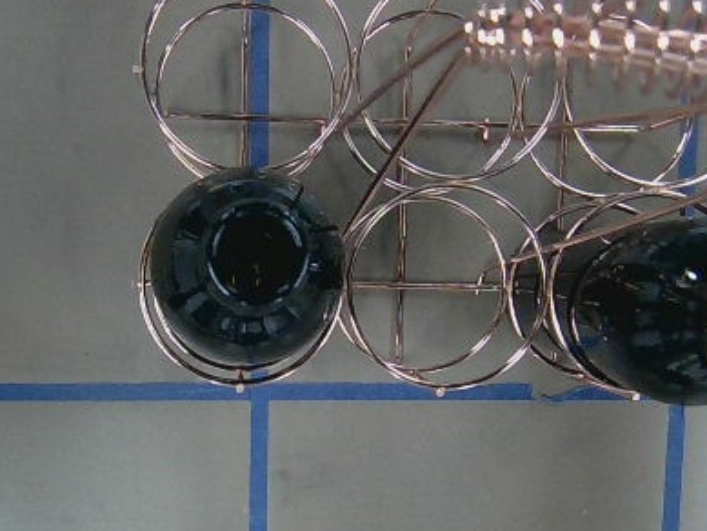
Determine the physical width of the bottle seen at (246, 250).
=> 6.8 centimeters
